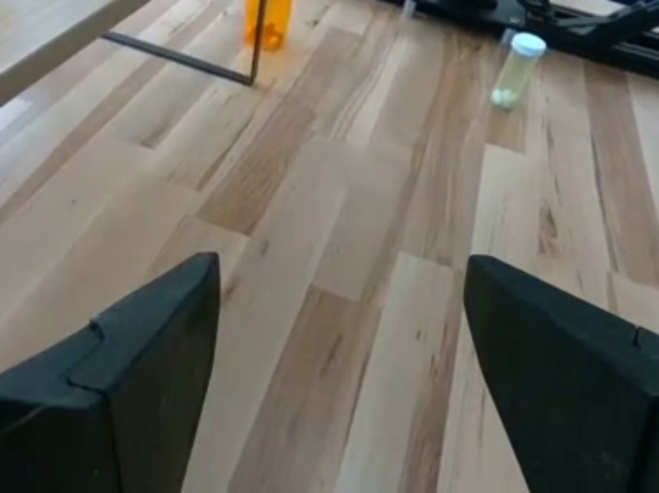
To put the small yellowish bottle at x=529, y=46 at the image centre by turning the camera, should the camera turn right or left?

right

Where, left or right, would the small yellowish bottle at x=529, y=46 be in a left-right mirrored copy of the picture?

left

